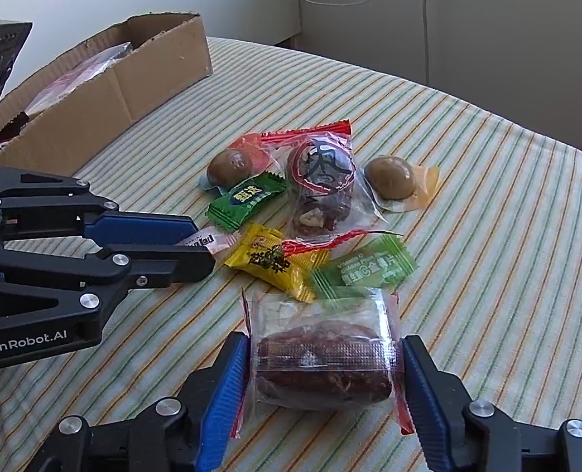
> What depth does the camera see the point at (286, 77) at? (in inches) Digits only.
10.9
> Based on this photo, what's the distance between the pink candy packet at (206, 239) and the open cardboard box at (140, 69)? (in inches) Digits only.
6.7
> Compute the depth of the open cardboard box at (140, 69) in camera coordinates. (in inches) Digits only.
9.3
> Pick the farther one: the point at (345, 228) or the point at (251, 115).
point at (251, 115)
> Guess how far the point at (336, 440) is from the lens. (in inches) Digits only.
4.4
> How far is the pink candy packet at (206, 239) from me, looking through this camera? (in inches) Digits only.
6.8
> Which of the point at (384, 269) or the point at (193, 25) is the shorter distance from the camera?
point at (384, 269)
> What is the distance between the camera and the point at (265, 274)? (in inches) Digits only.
6.2
